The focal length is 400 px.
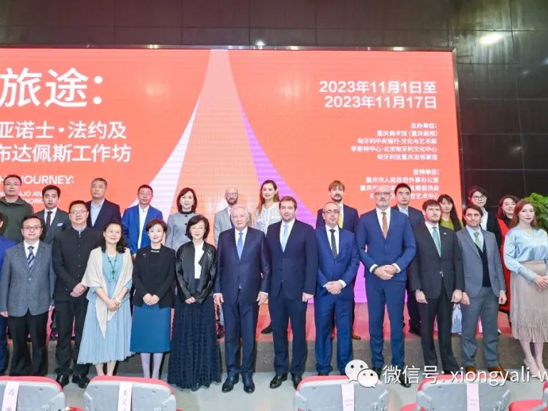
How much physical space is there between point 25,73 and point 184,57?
1.88 meters

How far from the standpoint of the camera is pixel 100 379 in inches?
64.5

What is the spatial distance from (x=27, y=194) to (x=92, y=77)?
155 cm

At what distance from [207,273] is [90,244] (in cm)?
89

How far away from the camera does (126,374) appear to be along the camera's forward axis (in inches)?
124

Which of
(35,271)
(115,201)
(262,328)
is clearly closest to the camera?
(35,271)

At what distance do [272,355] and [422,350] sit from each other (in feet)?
3.78

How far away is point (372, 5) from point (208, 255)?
4079 millimetres

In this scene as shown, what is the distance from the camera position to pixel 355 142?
15.8ft

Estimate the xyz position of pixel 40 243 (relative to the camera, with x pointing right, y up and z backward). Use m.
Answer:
(-1.68, -0.27, -2.80)

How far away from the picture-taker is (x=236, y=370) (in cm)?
288

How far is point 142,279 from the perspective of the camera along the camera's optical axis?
275 centimetres

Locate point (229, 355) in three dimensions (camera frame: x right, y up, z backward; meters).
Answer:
(-0.32, -1.08, -2.88)

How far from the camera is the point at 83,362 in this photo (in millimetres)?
2657

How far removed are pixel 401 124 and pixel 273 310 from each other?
9.75 ft

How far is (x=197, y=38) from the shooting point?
16.1ft

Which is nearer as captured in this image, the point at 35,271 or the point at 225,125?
the point at 35,271

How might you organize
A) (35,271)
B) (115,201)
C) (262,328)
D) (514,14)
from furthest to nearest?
(514,14) > (115,201) > (262,328) > (35,271)

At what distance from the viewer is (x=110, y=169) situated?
14.8 feet

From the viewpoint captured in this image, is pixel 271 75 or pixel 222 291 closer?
pixel 222 291

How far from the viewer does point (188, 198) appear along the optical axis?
3.42m

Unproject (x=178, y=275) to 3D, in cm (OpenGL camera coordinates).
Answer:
(-68, -49, -280)

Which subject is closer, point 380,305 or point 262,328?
point 380,305
